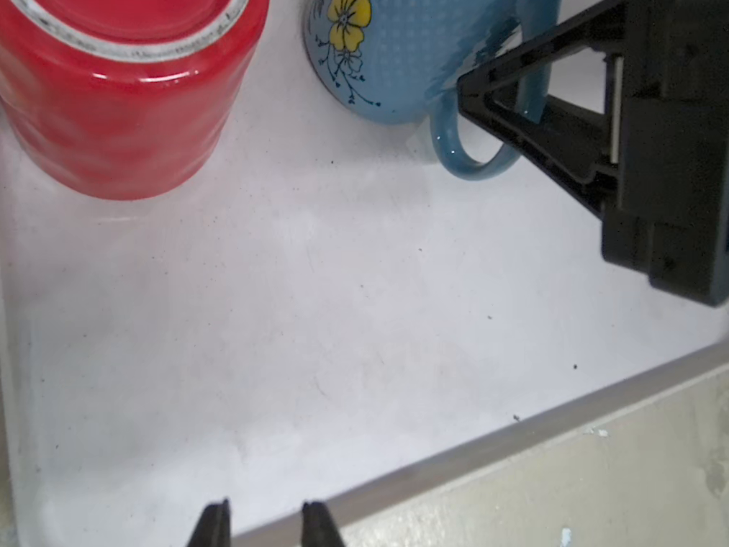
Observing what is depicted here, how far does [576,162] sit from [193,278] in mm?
139

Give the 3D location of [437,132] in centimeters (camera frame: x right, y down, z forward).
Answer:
(3.0, -5.8, 21.3)

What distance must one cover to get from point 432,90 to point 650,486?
21.3cm

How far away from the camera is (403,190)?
0.224m

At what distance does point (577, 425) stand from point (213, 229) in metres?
0.186

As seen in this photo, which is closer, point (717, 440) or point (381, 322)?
point (381, 322)

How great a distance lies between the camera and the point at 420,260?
0.743 feet

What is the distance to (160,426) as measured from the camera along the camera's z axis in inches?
6.72

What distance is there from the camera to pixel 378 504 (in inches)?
8.16

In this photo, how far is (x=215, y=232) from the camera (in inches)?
7.22

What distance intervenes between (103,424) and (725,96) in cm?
19.7

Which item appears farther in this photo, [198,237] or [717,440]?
[717,440]

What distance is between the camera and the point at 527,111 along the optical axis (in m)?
0.187

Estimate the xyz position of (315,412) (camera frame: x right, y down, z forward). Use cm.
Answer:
(-2.2, 5.1, 19.9)

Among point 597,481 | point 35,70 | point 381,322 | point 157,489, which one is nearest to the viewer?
point 35,70

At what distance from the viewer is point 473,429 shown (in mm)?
234

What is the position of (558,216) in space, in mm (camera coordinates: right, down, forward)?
(94, -29, 266)

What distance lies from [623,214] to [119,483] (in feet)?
0.583

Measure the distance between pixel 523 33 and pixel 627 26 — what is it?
0.138ft

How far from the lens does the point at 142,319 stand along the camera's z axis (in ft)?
0.555

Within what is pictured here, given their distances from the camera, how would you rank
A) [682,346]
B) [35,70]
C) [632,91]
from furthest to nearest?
[682,346] > [632,91] > [35,70]

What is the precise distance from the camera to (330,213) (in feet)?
0.679

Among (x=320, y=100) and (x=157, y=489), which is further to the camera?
(x=320, y=100)
